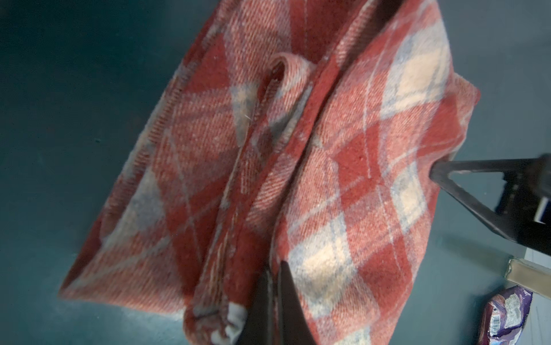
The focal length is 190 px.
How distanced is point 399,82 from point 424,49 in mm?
22

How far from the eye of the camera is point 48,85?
84 mm

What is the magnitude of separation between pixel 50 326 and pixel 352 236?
0.165 m

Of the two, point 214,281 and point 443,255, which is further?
point 443,255

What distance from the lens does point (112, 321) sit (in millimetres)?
105

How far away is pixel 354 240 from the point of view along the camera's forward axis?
0.122 metres

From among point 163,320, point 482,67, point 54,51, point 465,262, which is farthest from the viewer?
point 465,262

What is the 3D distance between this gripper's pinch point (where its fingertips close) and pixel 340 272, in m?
0.047

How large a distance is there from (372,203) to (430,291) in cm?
22.6

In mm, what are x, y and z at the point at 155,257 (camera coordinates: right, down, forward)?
(-56, 39, 91)

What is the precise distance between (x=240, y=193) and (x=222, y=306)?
45 millimetres

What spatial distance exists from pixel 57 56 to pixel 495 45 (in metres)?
0.406

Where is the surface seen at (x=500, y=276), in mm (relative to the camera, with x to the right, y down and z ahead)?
(420, 187, 356)

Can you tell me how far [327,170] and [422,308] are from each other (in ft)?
0.892

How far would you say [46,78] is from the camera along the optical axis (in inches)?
3.28

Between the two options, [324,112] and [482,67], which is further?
[482,67]

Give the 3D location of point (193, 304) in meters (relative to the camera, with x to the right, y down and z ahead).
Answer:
(-0.035, 0.055, 0.084)

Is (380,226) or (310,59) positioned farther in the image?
(380,226)

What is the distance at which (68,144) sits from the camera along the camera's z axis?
0.292 feet

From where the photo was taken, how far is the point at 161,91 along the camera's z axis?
10.1 cm

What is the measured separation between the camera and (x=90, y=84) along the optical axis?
0.293 feet

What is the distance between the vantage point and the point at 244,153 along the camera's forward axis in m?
0.096

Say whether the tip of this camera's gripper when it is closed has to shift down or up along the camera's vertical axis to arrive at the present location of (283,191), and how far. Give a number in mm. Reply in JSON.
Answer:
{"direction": "up", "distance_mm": 40}

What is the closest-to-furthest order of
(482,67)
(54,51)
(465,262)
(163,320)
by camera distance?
(54,51)
(163,320)
(482,67)
(465,262)

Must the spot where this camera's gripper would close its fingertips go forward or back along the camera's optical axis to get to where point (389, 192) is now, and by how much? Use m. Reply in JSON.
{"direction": "forward", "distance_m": 0.042}

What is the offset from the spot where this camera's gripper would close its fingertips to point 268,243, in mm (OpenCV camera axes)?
(-2, -18, -5)

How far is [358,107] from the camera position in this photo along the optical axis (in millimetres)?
106
